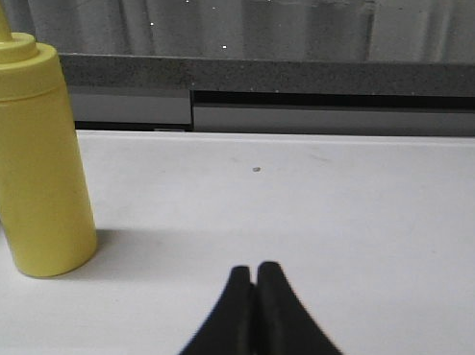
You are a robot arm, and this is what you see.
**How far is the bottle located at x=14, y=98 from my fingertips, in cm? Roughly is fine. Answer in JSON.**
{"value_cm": 24}

